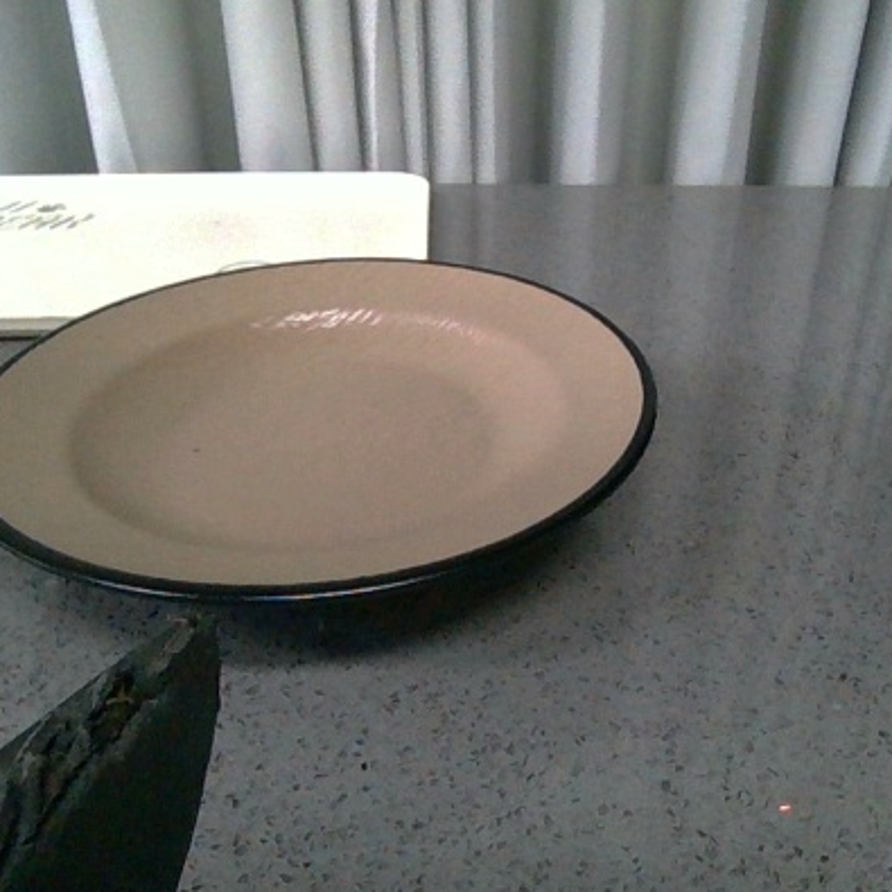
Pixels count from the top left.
Is the plate near (333, 427) positioned less than 11 centimeters from the arm's fingertips?
No.
